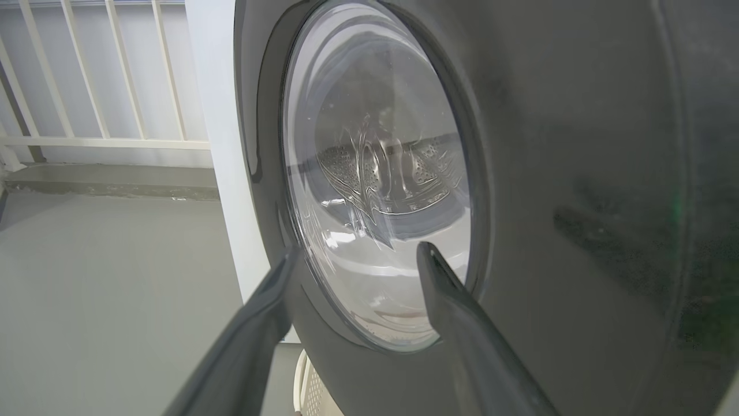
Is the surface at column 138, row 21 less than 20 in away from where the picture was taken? no
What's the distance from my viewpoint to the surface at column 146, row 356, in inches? about 23.9 in
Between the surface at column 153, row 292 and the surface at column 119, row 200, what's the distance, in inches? about 29.9 in
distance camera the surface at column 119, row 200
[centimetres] about 125.9 cm
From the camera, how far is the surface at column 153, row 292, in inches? about 30.5 in
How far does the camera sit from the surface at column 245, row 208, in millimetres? about 480 mm
